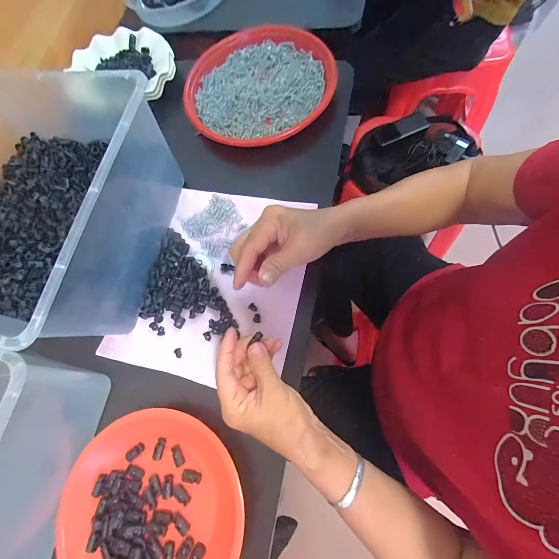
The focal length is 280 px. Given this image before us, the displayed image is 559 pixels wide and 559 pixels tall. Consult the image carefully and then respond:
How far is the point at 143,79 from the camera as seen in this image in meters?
0.29

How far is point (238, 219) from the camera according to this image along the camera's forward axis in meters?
0.39

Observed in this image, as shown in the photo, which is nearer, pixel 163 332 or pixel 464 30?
pixel 163 332

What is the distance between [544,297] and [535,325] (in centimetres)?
3.0

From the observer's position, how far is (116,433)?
1.009 feet

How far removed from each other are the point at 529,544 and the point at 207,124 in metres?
0.57

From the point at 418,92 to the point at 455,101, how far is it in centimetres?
13.8

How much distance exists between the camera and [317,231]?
27.2 centimetres

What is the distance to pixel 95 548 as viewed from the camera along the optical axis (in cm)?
28.7

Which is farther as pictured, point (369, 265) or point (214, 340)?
point (369, 265)

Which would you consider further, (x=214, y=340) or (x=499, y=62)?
(x=499, y=62)

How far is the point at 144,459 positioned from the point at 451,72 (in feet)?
3.67

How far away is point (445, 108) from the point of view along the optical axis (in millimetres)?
902

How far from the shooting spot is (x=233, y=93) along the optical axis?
1.466 ft

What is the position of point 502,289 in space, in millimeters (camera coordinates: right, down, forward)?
(222, 10, 274)

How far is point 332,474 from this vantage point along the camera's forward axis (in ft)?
0.86

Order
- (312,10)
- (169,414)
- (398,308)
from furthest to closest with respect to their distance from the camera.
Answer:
(312,10), (398,308), (169,414)

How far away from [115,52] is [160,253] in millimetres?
422

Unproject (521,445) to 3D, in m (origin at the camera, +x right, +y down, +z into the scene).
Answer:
(0.178, 0.122, 0.202)

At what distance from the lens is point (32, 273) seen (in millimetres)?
351

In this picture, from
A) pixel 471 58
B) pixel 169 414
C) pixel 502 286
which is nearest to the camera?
pixel 502 286

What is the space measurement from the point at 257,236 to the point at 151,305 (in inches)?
7.31

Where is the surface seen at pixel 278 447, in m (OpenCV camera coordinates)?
(-0.001, 0.156, 0.256)
